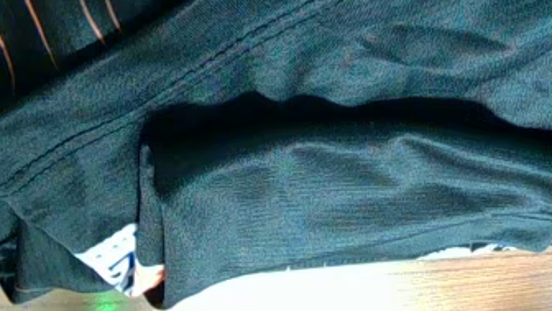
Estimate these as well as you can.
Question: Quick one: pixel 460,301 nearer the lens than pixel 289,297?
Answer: no

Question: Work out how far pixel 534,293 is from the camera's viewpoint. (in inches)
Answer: 11.6

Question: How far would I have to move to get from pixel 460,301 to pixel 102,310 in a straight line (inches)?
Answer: 7.3

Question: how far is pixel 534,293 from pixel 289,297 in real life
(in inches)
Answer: 5.9

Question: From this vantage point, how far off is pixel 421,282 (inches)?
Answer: 10.1

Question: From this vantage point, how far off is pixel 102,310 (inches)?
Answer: 9.0

